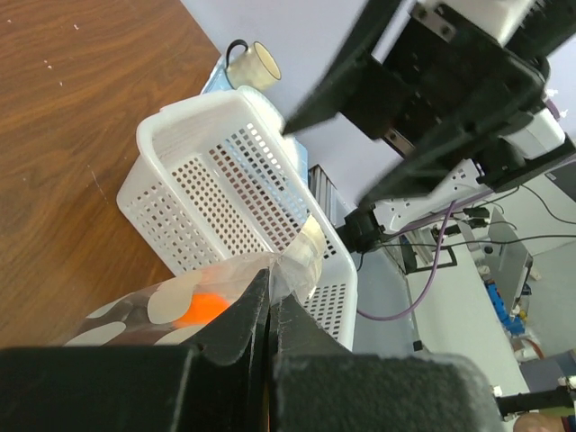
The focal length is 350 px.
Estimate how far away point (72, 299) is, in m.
0.29
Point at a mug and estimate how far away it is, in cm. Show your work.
Pixel: (255, 69)
Edge pixels: (226, 63), (278, 68)
Span in pixels = sqrt((278 - 226)**2 + (68 - 63)**2) = 52 px
True span ~ 10.9 cm
Depth = focal length * true span / span in pixels = 350 * 10.9 / 52 = 73.4 cm
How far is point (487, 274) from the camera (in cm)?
275.8
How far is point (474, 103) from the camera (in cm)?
21.0
